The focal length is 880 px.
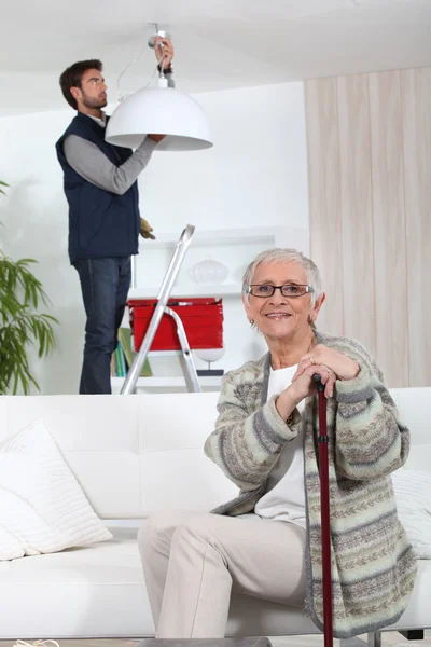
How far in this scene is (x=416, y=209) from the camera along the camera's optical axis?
551 cm

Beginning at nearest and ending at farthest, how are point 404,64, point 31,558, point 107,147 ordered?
point 31,558 < point 107,147 < point 404,64

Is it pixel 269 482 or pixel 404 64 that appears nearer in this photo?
pixel 269 482

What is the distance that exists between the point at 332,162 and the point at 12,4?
7.42 ft

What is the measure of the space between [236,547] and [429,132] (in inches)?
167

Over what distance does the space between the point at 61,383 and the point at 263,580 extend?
4.41m

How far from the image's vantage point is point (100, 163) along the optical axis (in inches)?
151

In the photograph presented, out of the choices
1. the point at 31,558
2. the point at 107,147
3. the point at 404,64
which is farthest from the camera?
the point at 404,64

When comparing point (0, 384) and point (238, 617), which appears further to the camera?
point (0, 384)

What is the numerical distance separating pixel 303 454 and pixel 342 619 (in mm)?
346

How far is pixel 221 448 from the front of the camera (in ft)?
6.28

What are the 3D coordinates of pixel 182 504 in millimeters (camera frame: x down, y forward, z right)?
(528, 2586, -96)

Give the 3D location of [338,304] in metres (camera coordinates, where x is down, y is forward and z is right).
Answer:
(-0.12, 5.62, 0.78)

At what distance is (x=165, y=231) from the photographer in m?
5.90

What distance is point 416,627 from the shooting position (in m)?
2.02

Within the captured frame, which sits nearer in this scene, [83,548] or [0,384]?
[83,548]

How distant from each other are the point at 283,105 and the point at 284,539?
4.32 m

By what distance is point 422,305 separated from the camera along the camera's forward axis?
5492mm

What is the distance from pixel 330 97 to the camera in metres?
5.61

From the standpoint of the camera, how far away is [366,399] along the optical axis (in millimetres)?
1756

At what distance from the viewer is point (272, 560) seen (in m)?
1.80

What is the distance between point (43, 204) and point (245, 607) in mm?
4637

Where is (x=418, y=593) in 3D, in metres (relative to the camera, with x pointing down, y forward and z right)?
(0.61, 2.00, 0.46)
